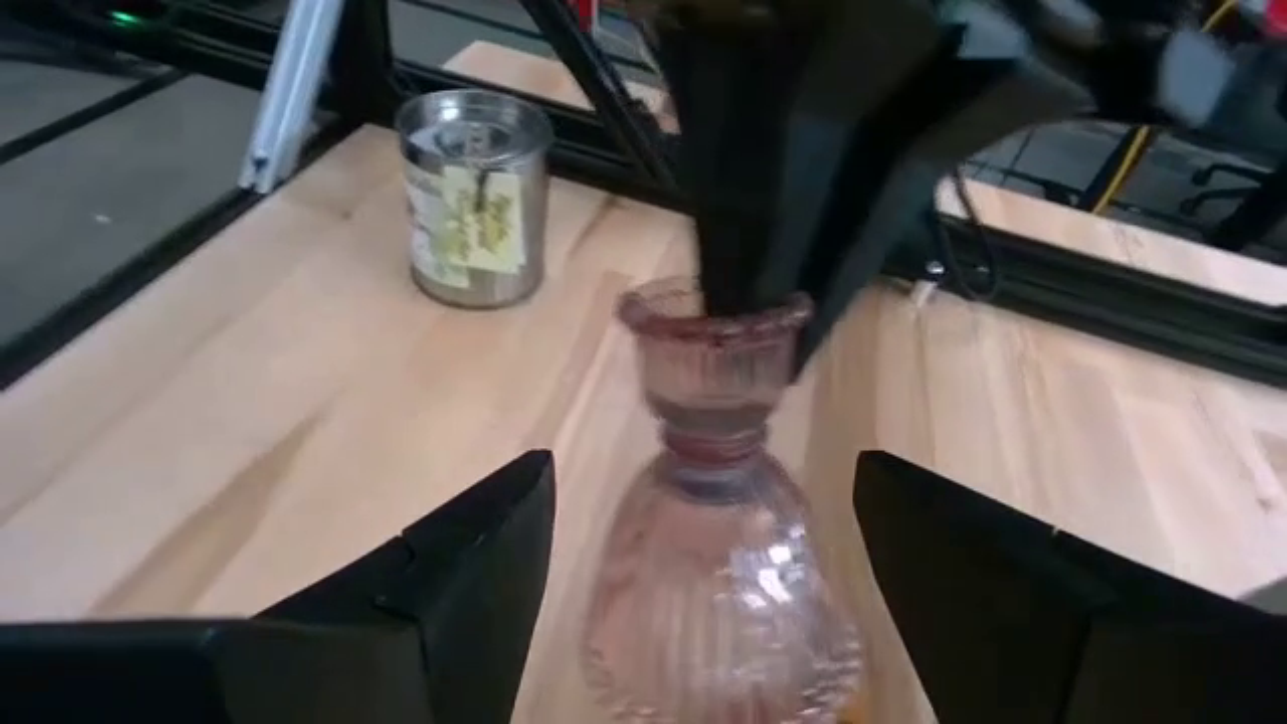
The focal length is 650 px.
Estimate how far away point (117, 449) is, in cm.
26.5
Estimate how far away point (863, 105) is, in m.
0.110
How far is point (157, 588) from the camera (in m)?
0.232
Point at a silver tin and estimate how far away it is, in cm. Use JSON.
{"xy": [475, 133], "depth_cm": 31.5}
